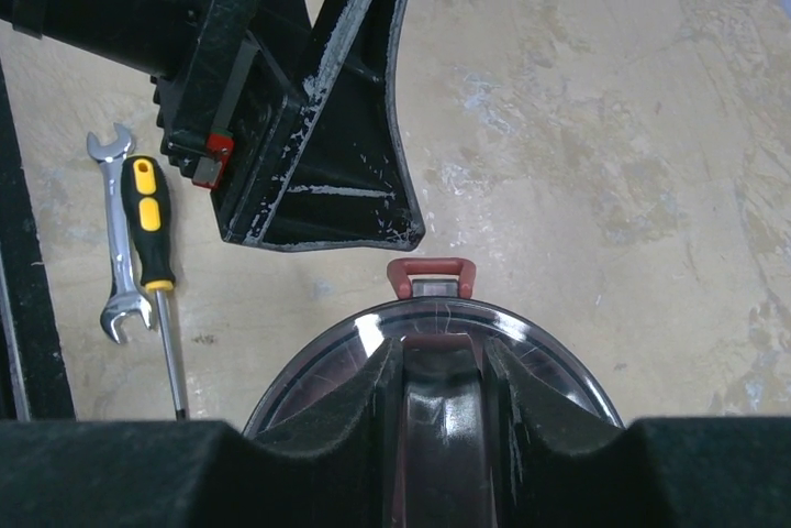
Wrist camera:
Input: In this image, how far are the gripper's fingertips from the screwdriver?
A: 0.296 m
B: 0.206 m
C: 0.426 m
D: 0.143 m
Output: A
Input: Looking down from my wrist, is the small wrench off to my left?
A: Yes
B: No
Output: A
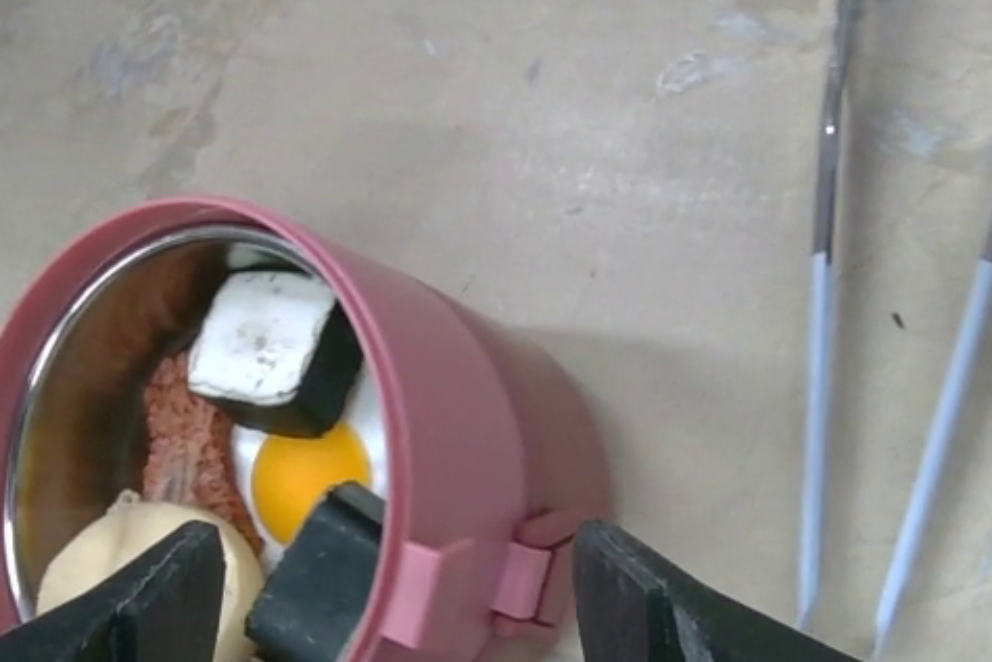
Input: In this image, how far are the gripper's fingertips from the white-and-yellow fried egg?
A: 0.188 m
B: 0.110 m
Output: B
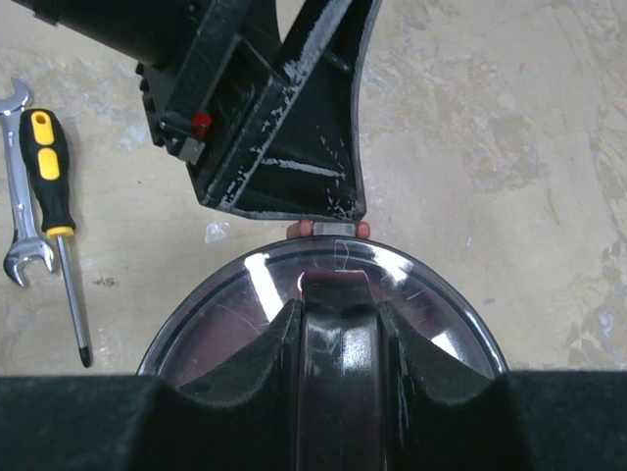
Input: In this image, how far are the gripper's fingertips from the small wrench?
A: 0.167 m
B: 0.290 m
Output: B
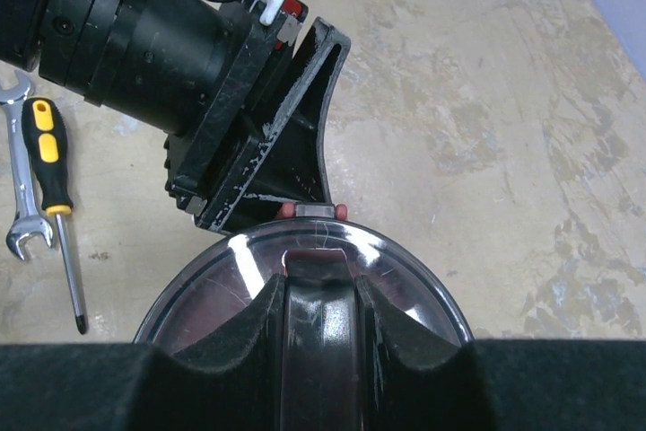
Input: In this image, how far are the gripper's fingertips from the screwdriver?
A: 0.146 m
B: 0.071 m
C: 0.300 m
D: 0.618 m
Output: C
